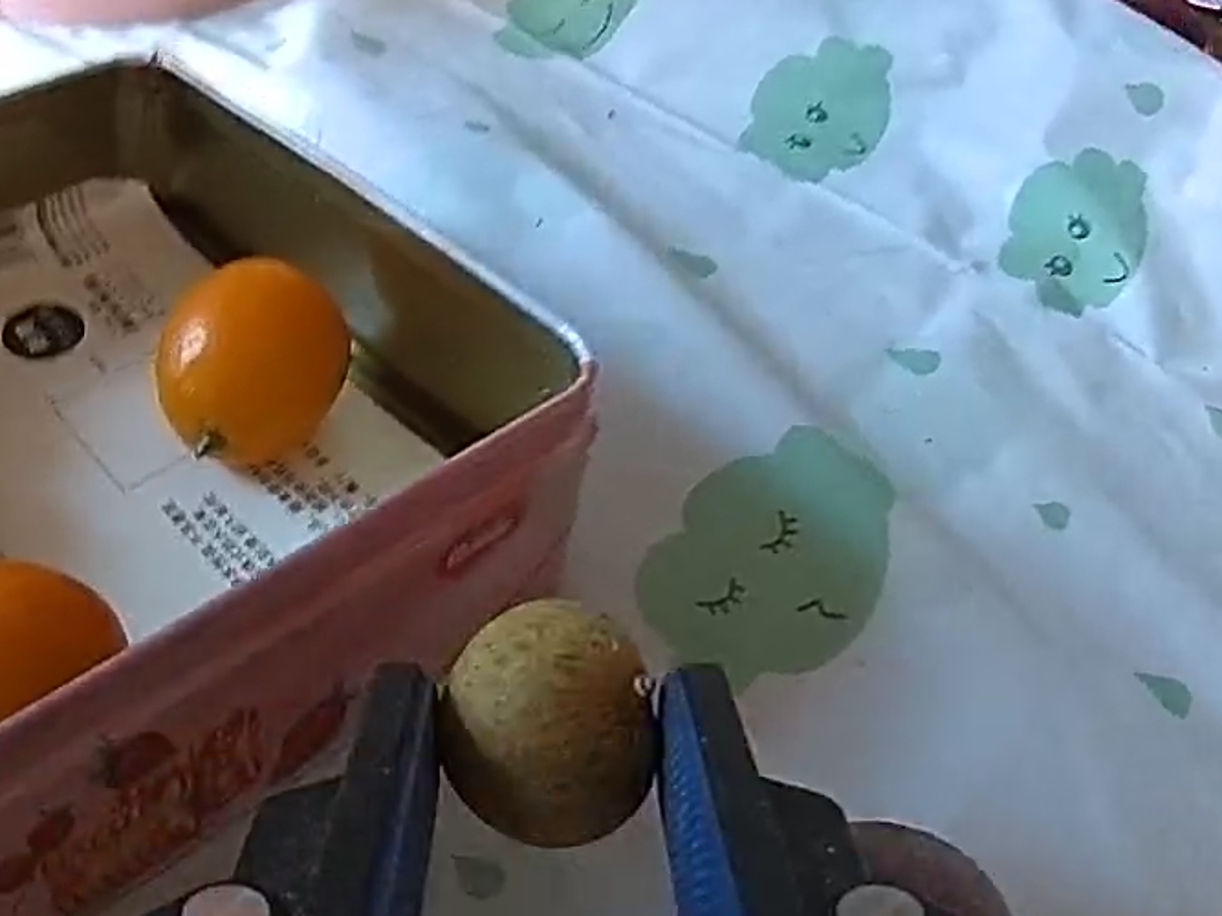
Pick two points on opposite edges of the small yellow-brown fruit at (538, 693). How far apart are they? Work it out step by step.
Physical size: about 2.7 cm
Edges: (524, 604), (564, 846)
Size in the image = sqrt((564 - 524)^2 + (846 - 604)^2) = 245 px
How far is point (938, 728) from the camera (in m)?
0.186
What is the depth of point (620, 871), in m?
0.160
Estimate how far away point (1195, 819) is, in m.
0.175
